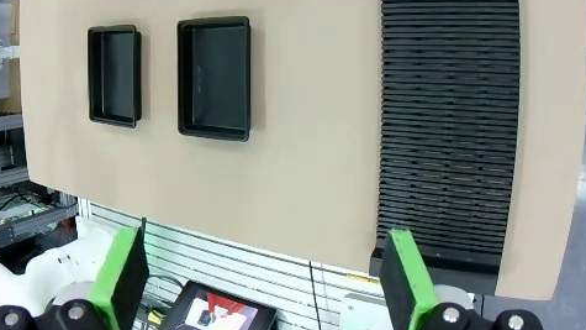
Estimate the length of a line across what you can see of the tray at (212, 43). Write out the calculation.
Real size ≈ 18.8 cm
Opposite edges: (214, 19), (214, 137)
Size in pixels = 137 - 19 = 118 px
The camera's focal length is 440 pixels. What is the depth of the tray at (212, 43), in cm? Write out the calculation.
Distance from the camera = focal length · real size / size in pixels = 440 · 18.8 / 118 = 70.1 cm
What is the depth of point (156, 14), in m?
0.774
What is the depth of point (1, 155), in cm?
234.0
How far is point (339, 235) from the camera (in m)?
0.641
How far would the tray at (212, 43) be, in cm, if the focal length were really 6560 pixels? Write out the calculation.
Distance from the camera = focal length · real size / size in pixels = 6560 · 18.8 / 118 = 1045.2 cm
